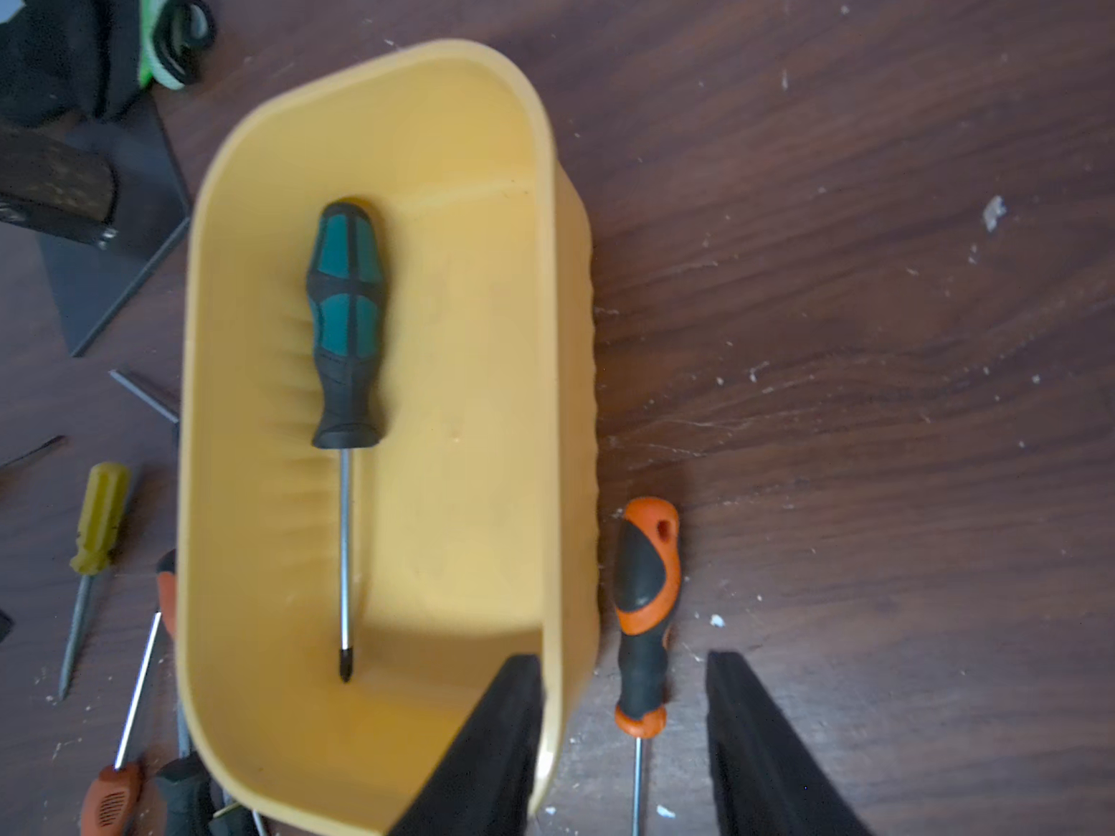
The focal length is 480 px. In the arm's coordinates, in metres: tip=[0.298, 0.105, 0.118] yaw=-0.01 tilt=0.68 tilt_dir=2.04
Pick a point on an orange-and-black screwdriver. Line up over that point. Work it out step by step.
Orange-and-black screwdriver: at (644, 594)
Going straight down, the gripper lands at: (693, 582)
Gap right in the image ≈ -0.012 m
Gap up in the image ≈ 0.000 m
Image right, in the arm's axes = (cos(yaw), sin(yaw)) = (cos(-0.01), sin(-0.01)) = (1.000, -0.010)
Image up, in the arm's axes = (-sin(yaw), cos(yaw)) = (0.010, 1.000)
Move = gap right × image right + gap up × image up = -0.012 × (1.000, -0.010) + 0.000 × (0.010, 1.000) = (-0.012, 0.000) m
Target = tip + move = (0.298, 0.105) + (-0.012, 0.000) = (0.286, 0.105) m
Distance to move = √((-0.012)² + 0.000²) = 0.012 m
Lined up before the move (within 0.02 m)? 0.012 < 0.02, so yes
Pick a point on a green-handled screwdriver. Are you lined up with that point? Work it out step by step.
Green-handled screwdriver: at (343, 326)
Going straight down, the gripper lands at: (693, 582)
Gap right in the image ≈ -0.152 m
Gap up in the image ≈ 0.099 m
Image right, in the arm's axes = (cos(yaw), sin(yaw)) = (cos(-0.01), sin(-0.01)) = (1.000, -0.010)
Image up, in the arm's axes = (-sin(yaw), cos(yaw)) = (0.010, 1.000)
Move = gap right × image right + gap up × image up = -0.152 × (1.000, -0.010) + 0.099 × (0.010, 1.000) = (-0.151, 0.101) m
Target = tip + move = (0.298, 0.105) + (-0.151, 0.101) = (0.147, 0.206) m
Distance to move = √((-0.151)² + 0.101²) = 0.182 m
Lined up (within 0.02 m)? 0.182 ≥ 0.02, so no
